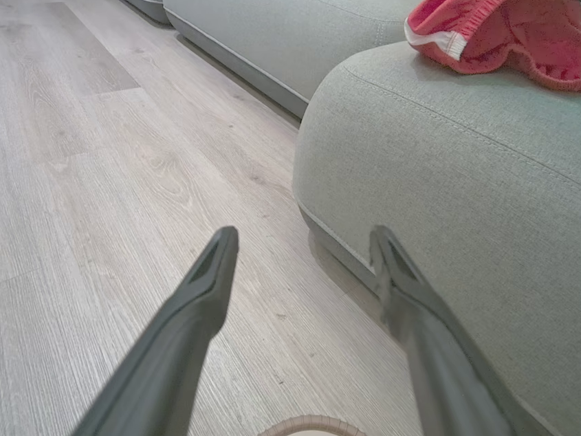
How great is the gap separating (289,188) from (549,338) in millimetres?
549

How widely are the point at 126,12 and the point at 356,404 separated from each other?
1.973m

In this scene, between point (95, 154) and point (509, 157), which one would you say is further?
point (95, 154)

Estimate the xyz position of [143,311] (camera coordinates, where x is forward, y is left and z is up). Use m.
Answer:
(0.521, 0.219, -0.139)

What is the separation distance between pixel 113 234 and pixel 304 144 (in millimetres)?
390

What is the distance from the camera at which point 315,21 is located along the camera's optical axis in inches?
28.98

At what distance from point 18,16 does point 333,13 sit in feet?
5.224

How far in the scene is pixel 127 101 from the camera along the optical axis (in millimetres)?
978

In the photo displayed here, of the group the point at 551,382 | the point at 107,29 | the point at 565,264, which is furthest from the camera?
the point at 107,29

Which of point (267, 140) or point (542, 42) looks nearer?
point (542, 42)

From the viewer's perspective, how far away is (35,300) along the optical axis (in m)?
0.520

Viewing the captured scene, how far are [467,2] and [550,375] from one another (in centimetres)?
37.9

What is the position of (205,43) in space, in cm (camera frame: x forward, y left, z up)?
(118.3, 30.9, 62.9)

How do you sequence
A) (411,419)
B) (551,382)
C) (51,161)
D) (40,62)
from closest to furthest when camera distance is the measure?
(551,382)
(411,419)
(51,161)
(40,62)

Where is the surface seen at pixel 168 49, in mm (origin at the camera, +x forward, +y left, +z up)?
(1312, 488, 672)

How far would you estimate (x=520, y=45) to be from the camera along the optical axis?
32.7cm

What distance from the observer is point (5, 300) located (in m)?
0.516

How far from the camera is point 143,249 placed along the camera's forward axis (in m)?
0.604

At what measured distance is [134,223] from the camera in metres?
0.647

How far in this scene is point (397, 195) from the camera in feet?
1.237

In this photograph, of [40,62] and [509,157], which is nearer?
[509,157]

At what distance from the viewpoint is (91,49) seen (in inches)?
49.08

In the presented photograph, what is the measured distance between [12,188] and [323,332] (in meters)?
0.668
